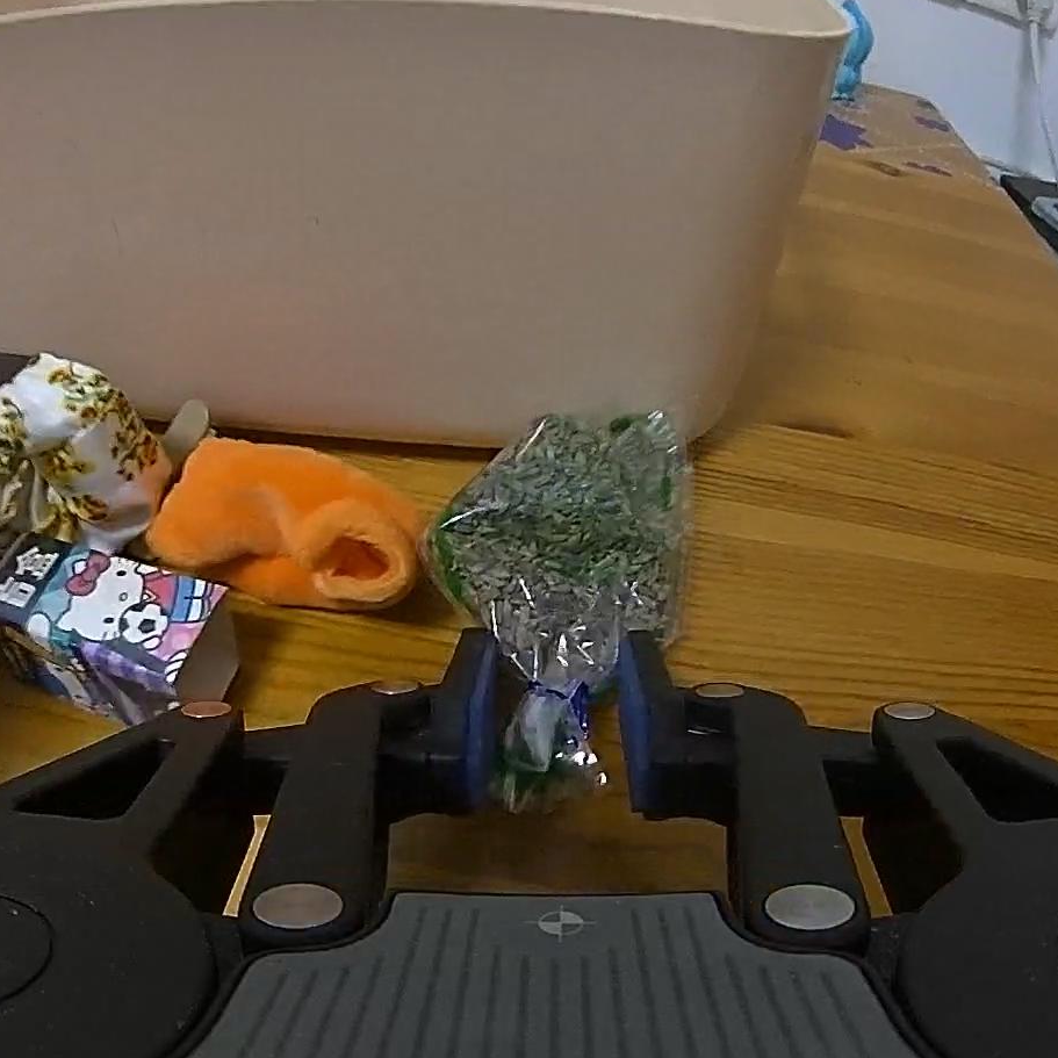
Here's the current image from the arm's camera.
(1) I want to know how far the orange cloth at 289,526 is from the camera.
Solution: Approx. 16.6 cm
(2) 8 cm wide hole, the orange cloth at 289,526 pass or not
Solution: Yes
